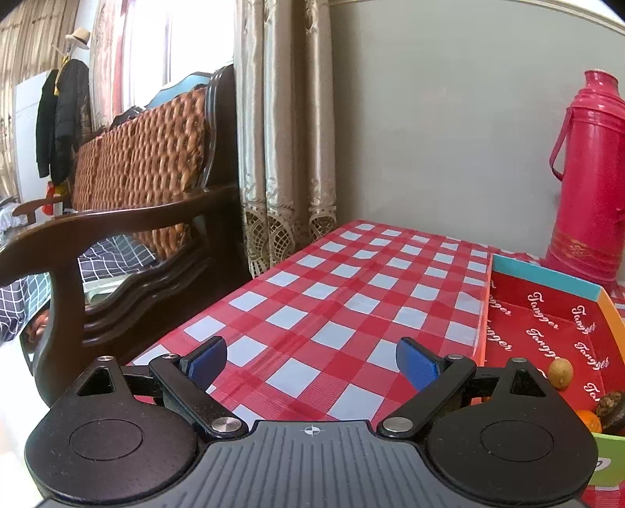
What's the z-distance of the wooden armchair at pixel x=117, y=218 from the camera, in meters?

It's 0.423 meters away.

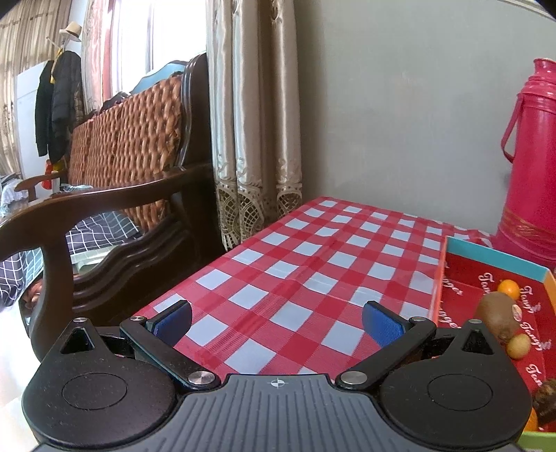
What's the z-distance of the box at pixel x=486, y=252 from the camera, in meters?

It's 0.242 meters away.

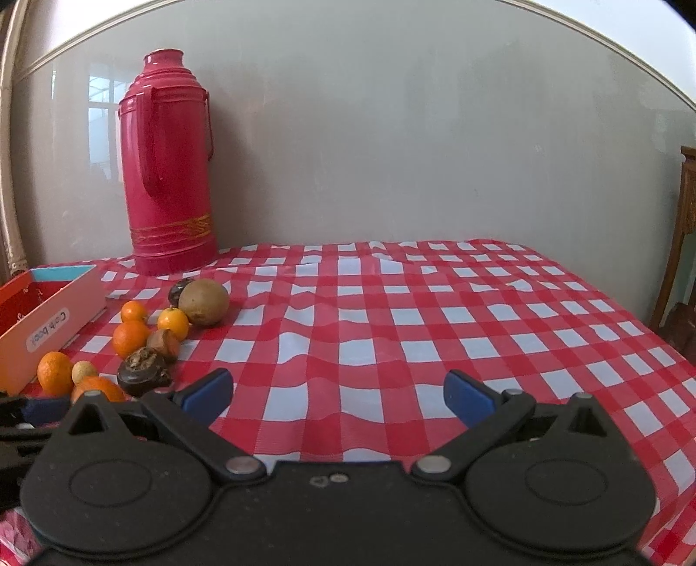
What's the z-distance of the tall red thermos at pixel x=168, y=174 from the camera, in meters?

It's 0.389 meters away.

